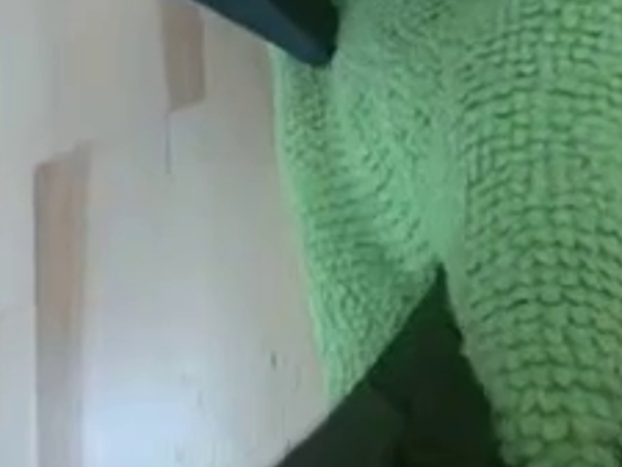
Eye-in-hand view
1. What's the depth to pixel (128, 341)? [centimetres]
~14.5 cm
2. depth of pixel (205, 391)
[centimetres]
~13.5 cm
3. Give me the depth of pixel (200, 269). [centimetres]
~13.9 cm
4. Depth to pixel (147, 134), please. [centimetres]
~14.8 cm
5. Which one is deeper in the image, pixel (186, 48) or pixel (316, 216)?
pixel (186, 48)
6. Estimate the distance between the camera and pixel (485, 241). [centimetres]
~8.6 cm
7. Pixel (205, 391) and pixel (147, 134): distance? [centimetres]
~4.2 cm
